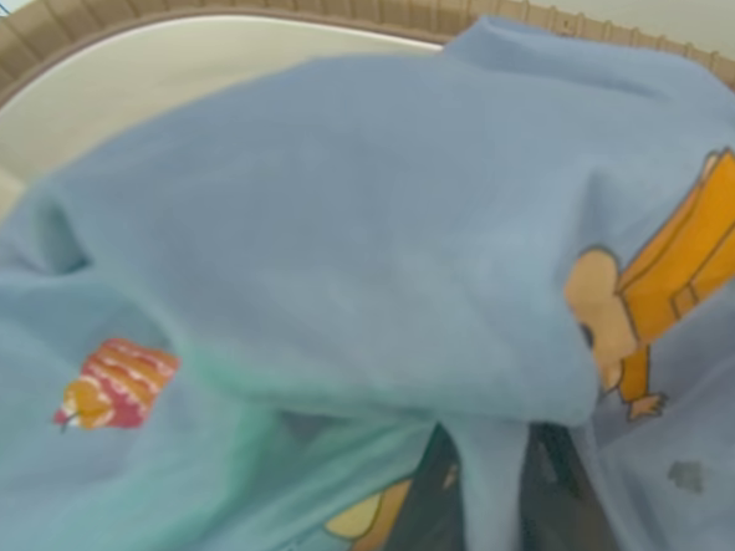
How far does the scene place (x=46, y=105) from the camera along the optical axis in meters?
0.157

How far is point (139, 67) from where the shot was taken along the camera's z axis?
0.158 metres

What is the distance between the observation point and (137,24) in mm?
155

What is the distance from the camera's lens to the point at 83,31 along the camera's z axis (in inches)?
5.95
